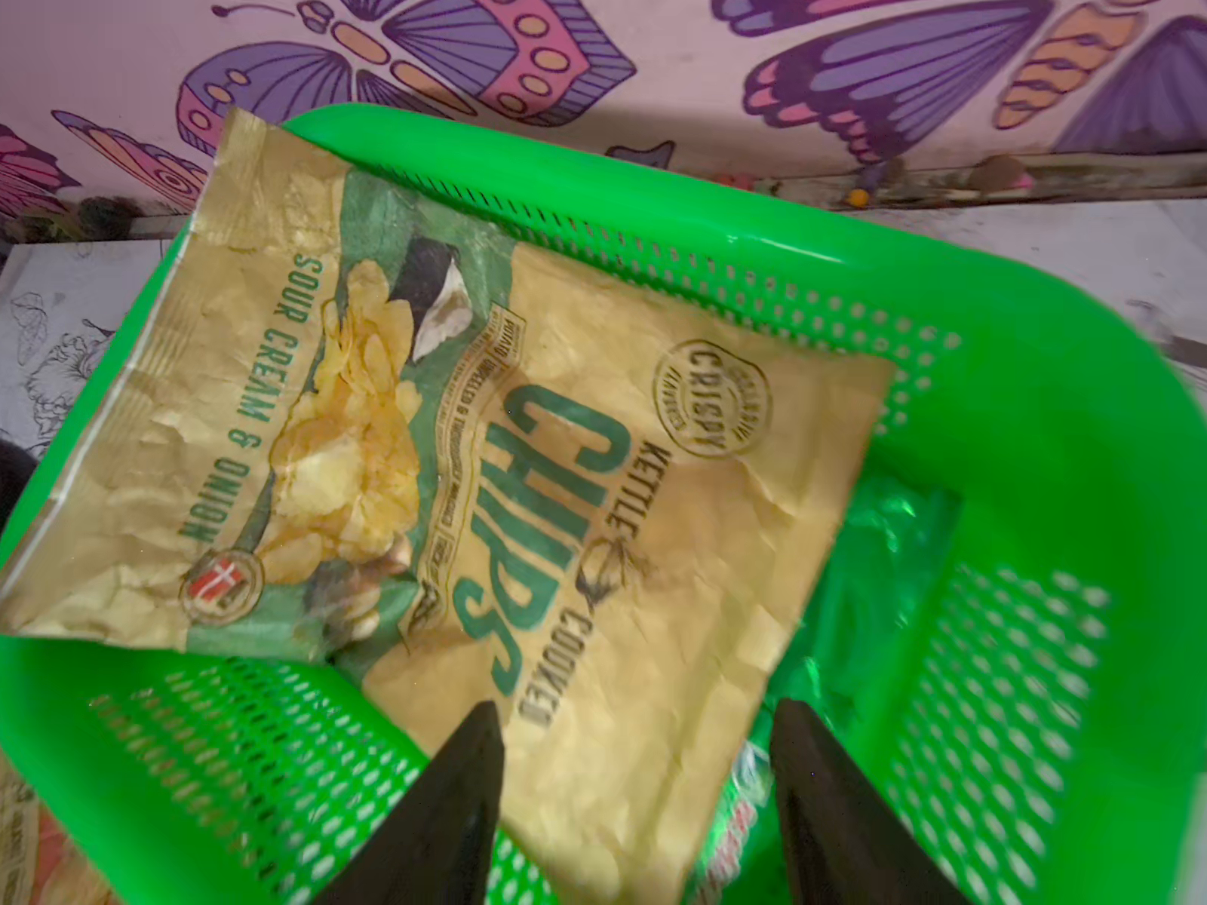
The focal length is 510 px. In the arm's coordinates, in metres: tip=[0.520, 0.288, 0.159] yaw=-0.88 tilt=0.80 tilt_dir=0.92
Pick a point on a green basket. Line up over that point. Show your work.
Green basket: pixel (218, 774)
Spot straight below the gripper: (699, 682)
Error right in the picture: about -0.161 m
Error up in the picture: about -0.029 m
Picture right, in the arm's axes = (cos(yaw), sin(yaw)) = (cos(-0.88), sin(-0.88)) = (0.637, -0.771)
Picture up, in the arm's axes = (-sin(yaw), cos(yaw)) = (0.771, 0.637)
Move = error right * picture right + error up * picture up = -0.161 * (0.637, -0.771) + (-0.029) * (0.771, 0.637) = (-0.125, 0.106) m
Goal = tip + move = (0.520, 0.288) + (-0.125, 0.106) = (0.395, 0.394) m
Length of the move = sqrt((-0.125)^2 + 0.106^2) = 0.164 m
Lined up before the move (within 0.02 m)? 0.164 >= 0.02, so no
